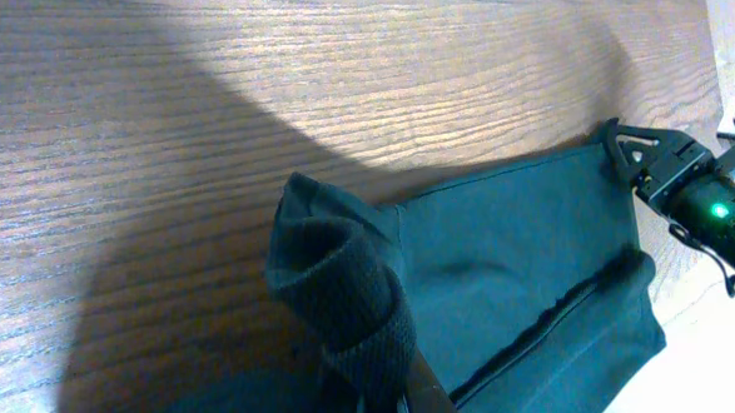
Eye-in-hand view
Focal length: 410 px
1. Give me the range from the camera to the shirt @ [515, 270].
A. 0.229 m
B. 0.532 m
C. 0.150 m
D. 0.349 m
D. 0.349 m
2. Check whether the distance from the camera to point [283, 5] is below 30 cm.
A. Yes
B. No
A. Yes
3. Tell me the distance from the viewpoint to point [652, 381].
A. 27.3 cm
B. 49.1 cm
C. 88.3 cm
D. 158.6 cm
B. 49.1 cm
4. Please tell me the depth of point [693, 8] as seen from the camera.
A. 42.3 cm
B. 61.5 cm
B. 61.5 cm
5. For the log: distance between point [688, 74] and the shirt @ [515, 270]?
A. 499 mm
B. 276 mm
A. 499 mm
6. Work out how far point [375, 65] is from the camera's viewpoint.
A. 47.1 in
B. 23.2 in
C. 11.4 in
C. 11.4 in
